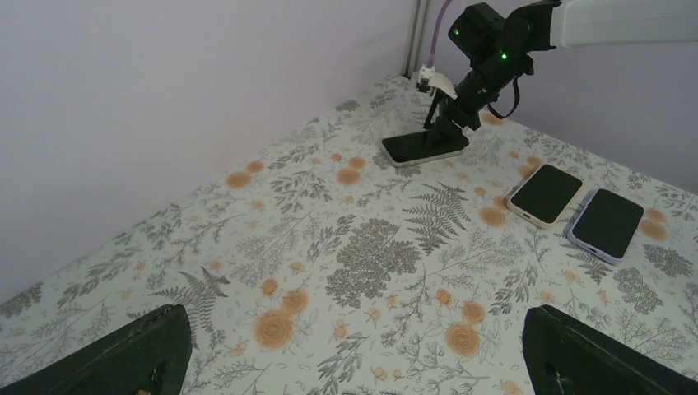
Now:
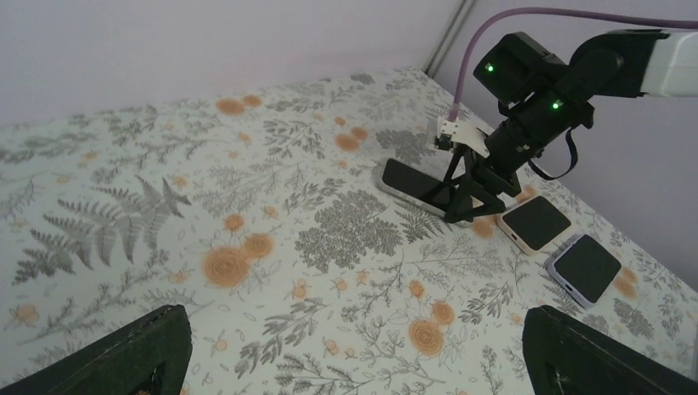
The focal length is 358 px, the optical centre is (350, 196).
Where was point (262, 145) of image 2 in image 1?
[274, 206]
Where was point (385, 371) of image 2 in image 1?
[432, 382]
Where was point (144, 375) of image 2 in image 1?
on the gripper
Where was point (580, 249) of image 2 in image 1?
[597, 206]
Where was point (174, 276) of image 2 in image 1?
[234, 350]
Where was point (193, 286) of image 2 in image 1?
[251, 355]
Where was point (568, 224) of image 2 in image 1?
[580, 183]
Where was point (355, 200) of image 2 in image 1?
[369, 230]
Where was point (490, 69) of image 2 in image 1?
moved
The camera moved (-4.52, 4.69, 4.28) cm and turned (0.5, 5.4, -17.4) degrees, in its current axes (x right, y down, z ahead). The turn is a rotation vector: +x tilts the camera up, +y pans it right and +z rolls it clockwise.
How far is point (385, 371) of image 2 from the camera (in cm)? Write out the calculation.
Match in image 1: (432, 382)
Lens distortion: small
Corrected for the turn = (432, 382) rotated by (-0.5, -5.4, 17.4) degrees = (339, 395)
Disparity in x = 339 - 385 = -46 px
Pixels from centre = 339 - 350 = -11 px
Depth = (focal length * move right - pixels from centre * move ahead) / disparity = (358 * (-4.52) - (-11) * 4.28) / (-46) = (-1618.16 - (-47.08)) / (-46) = -1571.08 / (-46) = 34.2 cm
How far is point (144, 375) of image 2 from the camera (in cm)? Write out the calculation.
Match in image 1: it moves with the camera, so can't triangulate
Depth: about 7.8 cm
